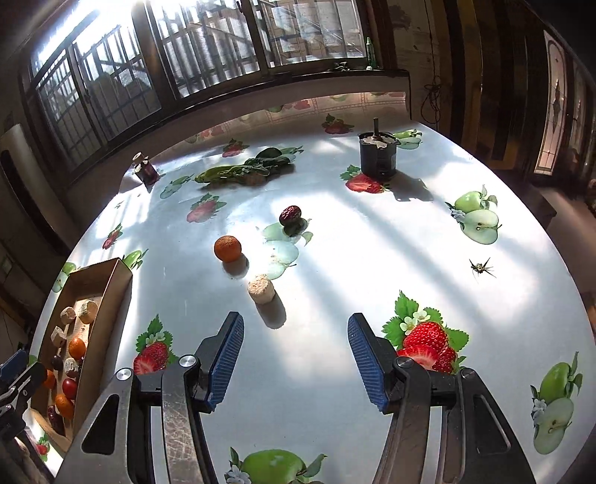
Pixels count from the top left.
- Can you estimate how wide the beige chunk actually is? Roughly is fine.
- The beige chunk measures 2 centimetres across.
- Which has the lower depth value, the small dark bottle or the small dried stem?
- Depth-wise, of the small dark bottle and the small dried stem, the nearer is the small dried stem.
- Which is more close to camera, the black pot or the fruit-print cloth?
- From the camera's viewpoint, the closer of the black pot and the fruit-print cloth is the fruit-print cloth.
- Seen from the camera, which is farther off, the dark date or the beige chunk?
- Of the dark date and the beige chunk, the one sitting further away is the dark date.
